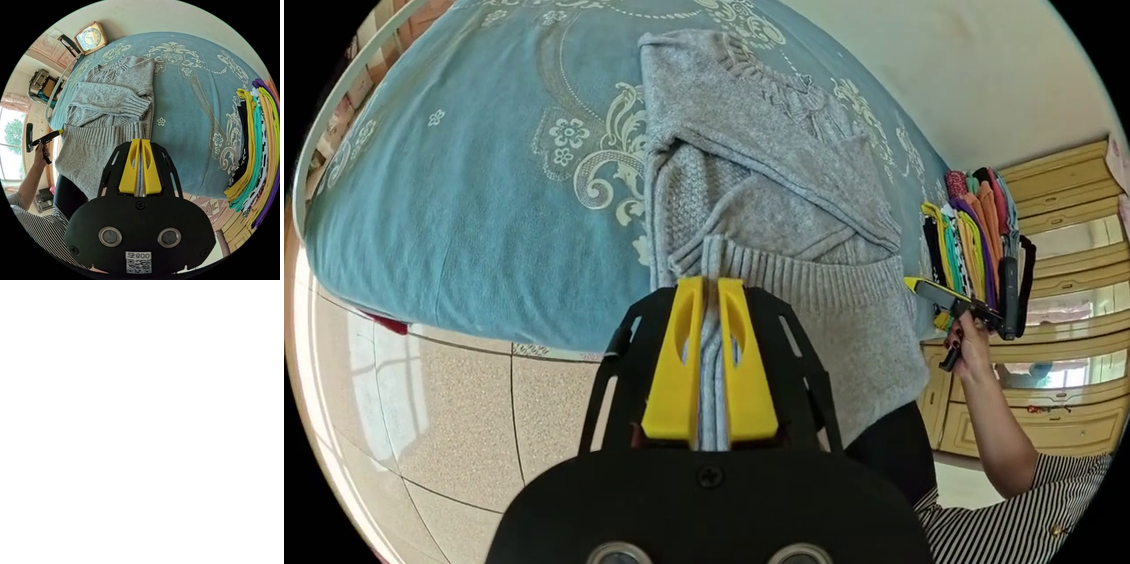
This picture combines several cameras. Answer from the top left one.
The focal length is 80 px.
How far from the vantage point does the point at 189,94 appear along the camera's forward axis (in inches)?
6.92

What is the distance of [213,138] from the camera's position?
0.149 meters

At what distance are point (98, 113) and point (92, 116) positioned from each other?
0.092 ft

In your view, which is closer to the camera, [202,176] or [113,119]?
[202,176]

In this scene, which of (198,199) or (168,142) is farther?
(198,199)

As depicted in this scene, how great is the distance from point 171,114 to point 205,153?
12.3 cm

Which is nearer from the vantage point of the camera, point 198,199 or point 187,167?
point 187,167

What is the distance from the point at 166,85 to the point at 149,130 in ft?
0.486

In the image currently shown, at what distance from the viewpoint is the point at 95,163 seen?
0.678ft

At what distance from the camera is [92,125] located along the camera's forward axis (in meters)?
0.242

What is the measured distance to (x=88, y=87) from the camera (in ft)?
0.902

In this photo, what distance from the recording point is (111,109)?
0.658 ft

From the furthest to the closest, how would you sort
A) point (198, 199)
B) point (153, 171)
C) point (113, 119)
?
1. point (198, 199)
2. point (113, 119)
3. point (153, 171)

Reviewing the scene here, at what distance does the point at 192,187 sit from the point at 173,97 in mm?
231

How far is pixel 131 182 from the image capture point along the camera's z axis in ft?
0.211

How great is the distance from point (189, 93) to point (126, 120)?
0.621 feet

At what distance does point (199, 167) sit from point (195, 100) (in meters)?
0.170

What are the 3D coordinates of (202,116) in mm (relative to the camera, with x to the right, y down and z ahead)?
(153, -63, 162)

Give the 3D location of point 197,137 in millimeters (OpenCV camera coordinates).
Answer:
(130, -10, 162)

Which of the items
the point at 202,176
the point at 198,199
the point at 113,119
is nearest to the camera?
the point at 202,176

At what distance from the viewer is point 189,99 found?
175 millimetres

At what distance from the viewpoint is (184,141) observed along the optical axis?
170 millimetres

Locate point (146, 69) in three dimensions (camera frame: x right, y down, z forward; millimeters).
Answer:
(16, -234, 200)
